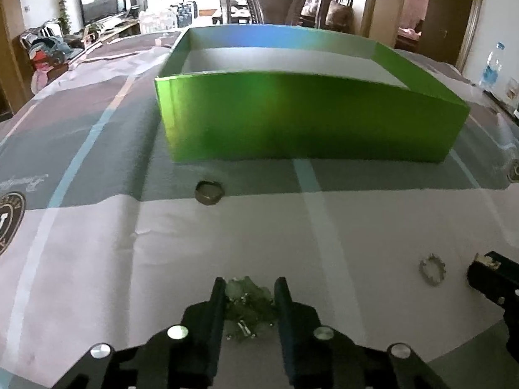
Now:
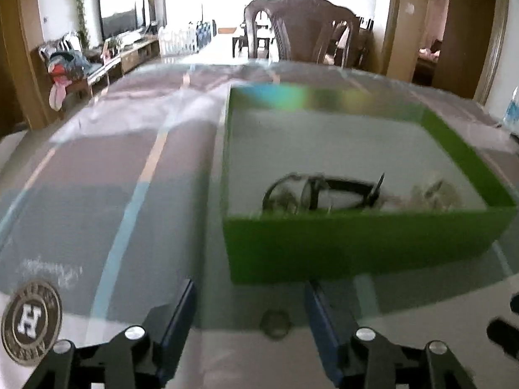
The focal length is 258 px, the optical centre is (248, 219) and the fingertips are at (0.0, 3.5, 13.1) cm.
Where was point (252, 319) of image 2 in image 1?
[187, 190]
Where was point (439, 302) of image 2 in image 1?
[390, 191]
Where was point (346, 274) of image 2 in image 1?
[285, 156]
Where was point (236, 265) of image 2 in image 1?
[174, 139]
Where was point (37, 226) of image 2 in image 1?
[15, 157]
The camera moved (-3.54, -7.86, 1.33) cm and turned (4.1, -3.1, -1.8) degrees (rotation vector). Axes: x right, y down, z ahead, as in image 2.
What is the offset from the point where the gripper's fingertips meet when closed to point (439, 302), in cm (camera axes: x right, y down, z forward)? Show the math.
In image 1: (390, 191)
Lens distortion: too large to triangulate
Estimated depth ≈ 16.7 cm
Right of the camera ≈ 16.4 cm
Down from the camera ≈ 7.2 cm
From the fingertips = (right, down, depth) − fingertips = (16.4, 7.2, 16.7) − (0.0, 3.5, 13.1) = (16.4, 3.7, 3.6) cm
Would closing now pinch that exact spot? no
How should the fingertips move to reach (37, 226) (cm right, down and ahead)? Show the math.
In image 1: (15, 157)
Lens distortion: too large to triangulate
Estimated depth ≈ 21.9 cm
Right of the camera ≈ -24.0 cm
Down from the camera ≈ 0.8 cm
From the fingertips = (right, down, depth) − fingertips = (-24.0, 0.8, 21.9) − (0.0, 3.5, 13.1) = (-24.0, -2.7, 8.8) cm
Would closing now pinch that exact spot? no
